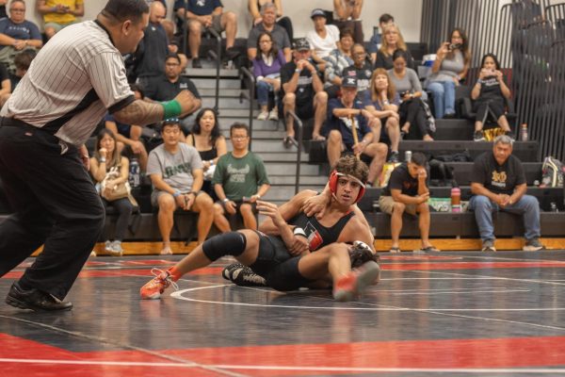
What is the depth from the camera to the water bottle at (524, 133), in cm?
1601.6
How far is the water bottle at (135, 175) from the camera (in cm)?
1291.4
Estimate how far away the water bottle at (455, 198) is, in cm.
1389.8
